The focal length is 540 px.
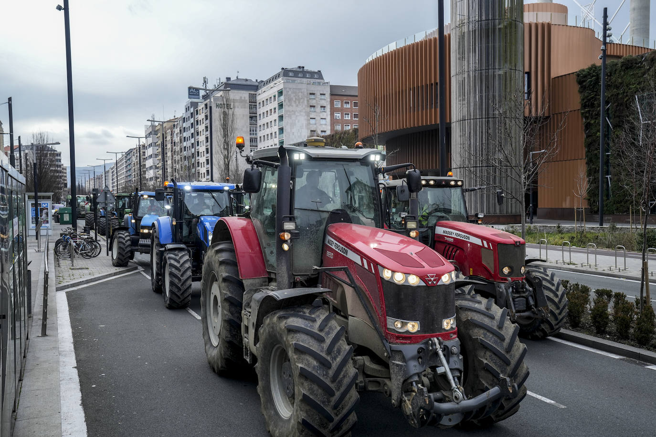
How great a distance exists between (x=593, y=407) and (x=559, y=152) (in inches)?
1504

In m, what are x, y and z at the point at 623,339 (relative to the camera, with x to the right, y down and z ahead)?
(4.43, 1.82, 8.16)

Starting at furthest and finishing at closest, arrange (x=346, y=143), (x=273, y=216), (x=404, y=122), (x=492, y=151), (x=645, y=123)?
1. (x=346, y=143)
2. (x=404, y=122)
3. (x=492, y=151)
4. (x=645, y=123)
5. (x=273, y=216)

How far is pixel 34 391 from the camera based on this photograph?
6.15 meters

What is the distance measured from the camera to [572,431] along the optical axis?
513 centimetres

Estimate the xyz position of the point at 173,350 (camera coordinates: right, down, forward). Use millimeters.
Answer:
(-2276, 1946, 8000)

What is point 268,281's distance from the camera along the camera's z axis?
6.33m

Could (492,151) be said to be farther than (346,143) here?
No

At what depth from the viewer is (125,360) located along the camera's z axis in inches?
297

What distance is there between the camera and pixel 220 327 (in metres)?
6.54

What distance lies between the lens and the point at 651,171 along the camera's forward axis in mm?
17906

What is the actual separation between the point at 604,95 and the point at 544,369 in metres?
30.3

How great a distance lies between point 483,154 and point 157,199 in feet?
76.6

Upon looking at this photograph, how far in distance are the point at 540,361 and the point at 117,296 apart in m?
9.57

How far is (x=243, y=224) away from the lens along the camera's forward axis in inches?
269

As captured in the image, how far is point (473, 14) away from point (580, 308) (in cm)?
2705

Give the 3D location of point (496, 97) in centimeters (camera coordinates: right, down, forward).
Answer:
(997, -715, 3216)

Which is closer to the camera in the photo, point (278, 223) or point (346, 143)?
point (278, 223)

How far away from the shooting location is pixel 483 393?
14.0 feet

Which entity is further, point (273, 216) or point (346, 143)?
point (346, 143)

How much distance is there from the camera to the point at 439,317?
14.5ft

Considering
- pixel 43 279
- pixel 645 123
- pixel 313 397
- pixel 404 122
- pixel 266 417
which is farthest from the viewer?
pixel 404 122

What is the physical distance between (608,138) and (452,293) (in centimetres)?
3665
